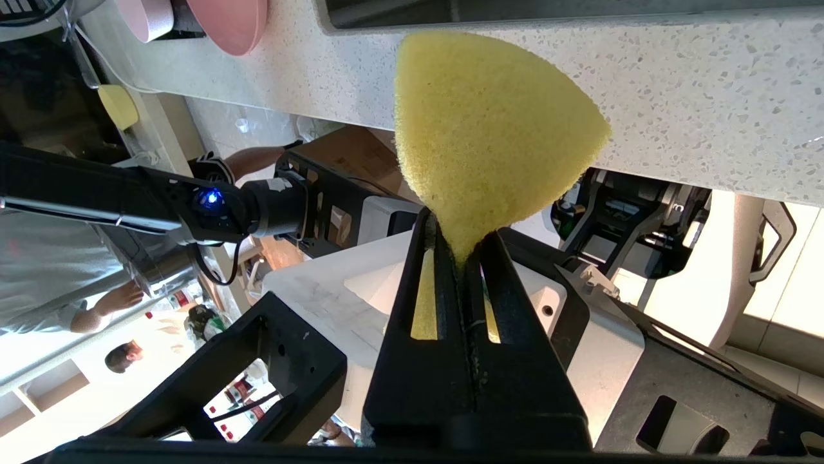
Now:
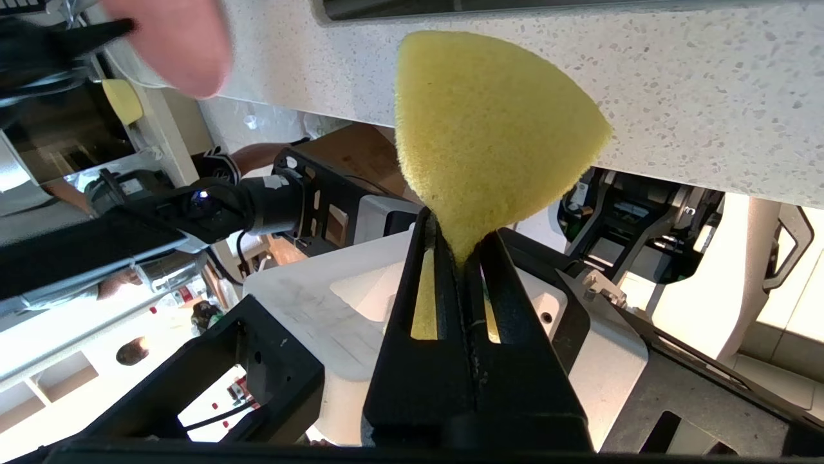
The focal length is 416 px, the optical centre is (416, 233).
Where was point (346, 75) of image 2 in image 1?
[351, 81]
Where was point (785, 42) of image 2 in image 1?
[764, 54]
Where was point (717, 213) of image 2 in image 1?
[704, 210]
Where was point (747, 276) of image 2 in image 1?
[734, 269]
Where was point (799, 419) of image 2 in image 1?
[784, 398]
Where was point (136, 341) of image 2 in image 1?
[127, 347]
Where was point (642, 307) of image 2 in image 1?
[634, 302]
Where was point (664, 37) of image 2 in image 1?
[656, 48]
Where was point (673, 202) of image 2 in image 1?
[663, 200]
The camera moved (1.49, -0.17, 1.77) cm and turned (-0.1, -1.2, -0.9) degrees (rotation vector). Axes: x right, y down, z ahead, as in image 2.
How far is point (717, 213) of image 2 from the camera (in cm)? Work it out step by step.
Match in image 1: (704, 210)
Lens distortion: small
With the camera's turn undone = (704, 210) rotated by (0.1, 1.2, 0.9) degrees = (717, 214)
Disparity in y = 214 − 213 = 1 px, too small to triangulate
Depth ≈ 88.3 cm
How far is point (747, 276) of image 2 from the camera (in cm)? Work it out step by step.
Match in image 1: (734, 269)
Lens distortion: small
With the camera's turn undone = (734, 269) rotated by (0.1, 1.2, 0.9) degrees = (747, 274)
Disparity in y = 274 − 276 = -2 px, too small to triangulate
Depth ≈ 85.8 cm
